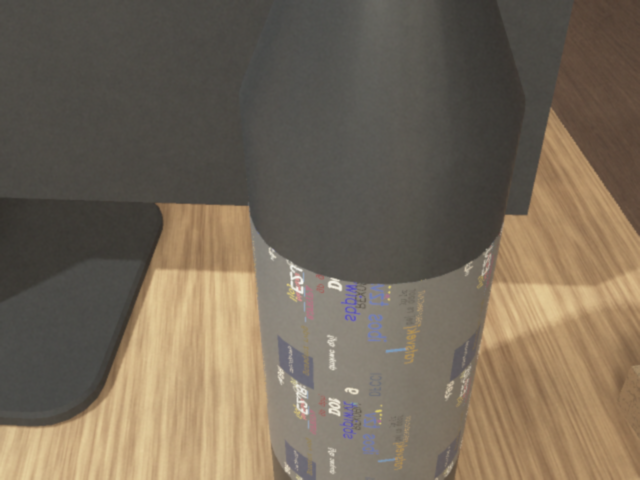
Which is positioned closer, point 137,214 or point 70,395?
point 70,395

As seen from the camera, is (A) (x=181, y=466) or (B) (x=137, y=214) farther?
(B) (x=137, y=214)

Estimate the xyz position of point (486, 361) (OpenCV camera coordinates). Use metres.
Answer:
(0.083, 0.060, 0.366)

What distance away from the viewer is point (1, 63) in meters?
0.309

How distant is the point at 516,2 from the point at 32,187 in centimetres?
23.3

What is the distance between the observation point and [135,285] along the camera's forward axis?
39.8 centimetres

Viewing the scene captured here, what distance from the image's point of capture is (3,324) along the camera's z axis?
375mm

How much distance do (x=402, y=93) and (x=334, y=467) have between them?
0.457 ft

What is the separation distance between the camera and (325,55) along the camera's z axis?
16.5 cm

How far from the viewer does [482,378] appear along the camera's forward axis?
1.172ft

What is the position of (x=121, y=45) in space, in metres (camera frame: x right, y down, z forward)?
(-0.081, -0.079, 0.300)

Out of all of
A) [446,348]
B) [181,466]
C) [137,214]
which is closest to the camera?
[446,348]

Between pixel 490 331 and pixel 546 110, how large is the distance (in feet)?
0.416

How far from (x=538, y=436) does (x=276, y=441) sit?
0.429 feet

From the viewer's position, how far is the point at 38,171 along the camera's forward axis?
0.344m

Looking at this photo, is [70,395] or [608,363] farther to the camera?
[608,363]

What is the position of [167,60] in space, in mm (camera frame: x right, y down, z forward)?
(-63, -74, 302)

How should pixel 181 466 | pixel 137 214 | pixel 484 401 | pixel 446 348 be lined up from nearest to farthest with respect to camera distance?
pixel 446 348 → pixel 181 466 → pixel 484 401 → pixel 137 214

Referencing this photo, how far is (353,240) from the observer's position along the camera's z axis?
18.3 cm

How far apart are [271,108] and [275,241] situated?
0.128ft

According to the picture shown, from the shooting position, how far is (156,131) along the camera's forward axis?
0.325 meters

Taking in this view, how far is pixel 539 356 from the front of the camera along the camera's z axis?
1.206 ft

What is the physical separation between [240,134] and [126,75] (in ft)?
0.176
